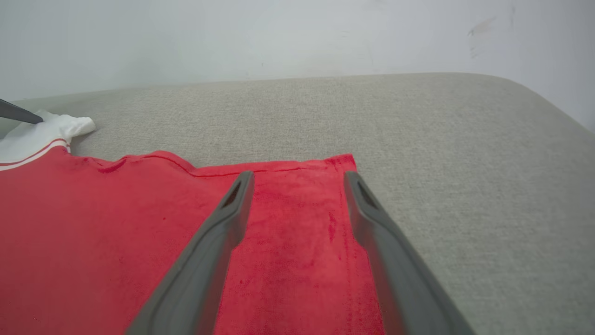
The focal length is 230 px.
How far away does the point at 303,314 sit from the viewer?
0.378ft

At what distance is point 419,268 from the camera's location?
2.57 inches

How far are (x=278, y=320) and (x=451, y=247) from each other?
0.111m

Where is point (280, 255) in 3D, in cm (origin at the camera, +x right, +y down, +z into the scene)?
(-0.9, 5.4, 13.7)

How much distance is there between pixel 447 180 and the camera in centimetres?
17.5

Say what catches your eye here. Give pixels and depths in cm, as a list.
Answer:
- blank pale wall (279, 37): 45.7 cm

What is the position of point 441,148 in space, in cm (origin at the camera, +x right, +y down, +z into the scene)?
(12.9, -1.5, 20.1)

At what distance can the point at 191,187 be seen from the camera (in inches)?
6.73

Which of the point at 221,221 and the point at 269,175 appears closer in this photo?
the point at 221,221

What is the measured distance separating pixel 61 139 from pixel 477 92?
0.478 metres

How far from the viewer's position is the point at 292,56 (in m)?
0.481

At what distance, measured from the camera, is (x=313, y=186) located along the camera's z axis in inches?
6.62

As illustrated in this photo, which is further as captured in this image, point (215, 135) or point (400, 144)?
point (215, 135)

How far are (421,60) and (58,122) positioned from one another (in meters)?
0.599

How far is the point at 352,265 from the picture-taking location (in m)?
0.131

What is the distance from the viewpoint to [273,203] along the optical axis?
0.162 meters

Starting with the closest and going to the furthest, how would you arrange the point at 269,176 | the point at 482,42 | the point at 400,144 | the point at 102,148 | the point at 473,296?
the point at 473,296
the point at 269,176
the point at 400,144
the point at 102,148
the point at 482,42

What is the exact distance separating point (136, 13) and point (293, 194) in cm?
52.5
